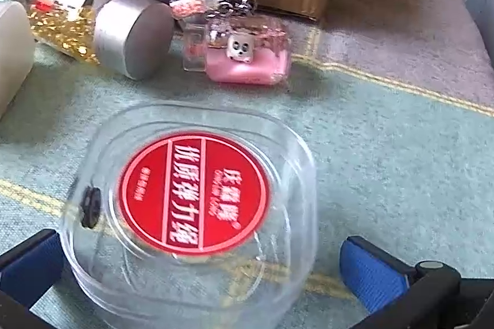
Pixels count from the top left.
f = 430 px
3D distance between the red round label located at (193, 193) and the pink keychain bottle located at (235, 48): 9.9 centimeters
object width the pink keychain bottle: 3.3 centimeters
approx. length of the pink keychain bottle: 5.1 centimeters
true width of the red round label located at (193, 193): 4.4 centimeters
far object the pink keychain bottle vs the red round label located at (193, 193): the pink keychain bottle
